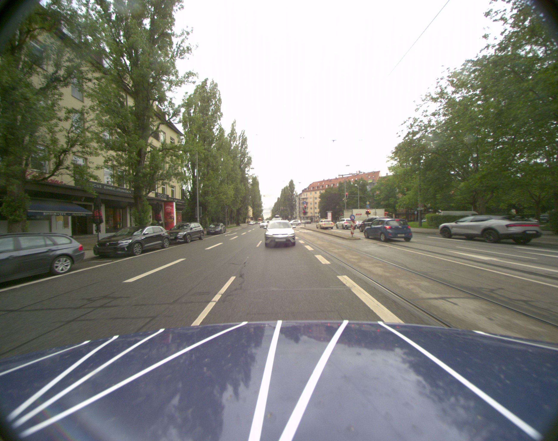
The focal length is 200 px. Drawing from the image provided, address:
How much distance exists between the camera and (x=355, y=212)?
1599 inches

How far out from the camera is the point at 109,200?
20317 millimetres

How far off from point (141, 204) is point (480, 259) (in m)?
22.8

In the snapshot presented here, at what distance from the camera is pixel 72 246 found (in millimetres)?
6998

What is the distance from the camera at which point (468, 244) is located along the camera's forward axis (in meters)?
11.3

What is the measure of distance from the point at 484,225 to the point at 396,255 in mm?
8381

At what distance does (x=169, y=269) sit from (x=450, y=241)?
16.5m

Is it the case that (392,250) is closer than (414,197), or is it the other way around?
(392,250)

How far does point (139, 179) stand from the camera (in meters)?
16.3

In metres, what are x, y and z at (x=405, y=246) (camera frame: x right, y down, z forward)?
(6.74, 1.29, 10.52)

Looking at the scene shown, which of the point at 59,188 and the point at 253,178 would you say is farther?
the point at 253,178

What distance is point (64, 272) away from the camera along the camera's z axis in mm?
6589

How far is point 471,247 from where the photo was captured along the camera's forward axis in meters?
10.2

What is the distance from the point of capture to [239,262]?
791 cm

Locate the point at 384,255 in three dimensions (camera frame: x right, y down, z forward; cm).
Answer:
(446, 138, 838)

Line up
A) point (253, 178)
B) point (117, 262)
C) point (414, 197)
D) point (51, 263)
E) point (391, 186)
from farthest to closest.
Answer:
1. point (391, 186)
2. point (253, 178)
3. point (414, 197)
4. point (117, 262)
5. point (51, 263)

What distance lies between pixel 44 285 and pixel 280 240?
8.55 meters

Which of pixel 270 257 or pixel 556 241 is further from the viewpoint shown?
pixel 556 241

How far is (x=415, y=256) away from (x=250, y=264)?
6.57 meters

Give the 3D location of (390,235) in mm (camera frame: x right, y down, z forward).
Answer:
(6495, 744, 11550)

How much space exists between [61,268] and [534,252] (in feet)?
60.7

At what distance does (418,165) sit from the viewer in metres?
24.9

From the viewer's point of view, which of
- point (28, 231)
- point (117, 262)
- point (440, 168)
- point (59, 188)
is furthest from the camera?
point (440, 168)
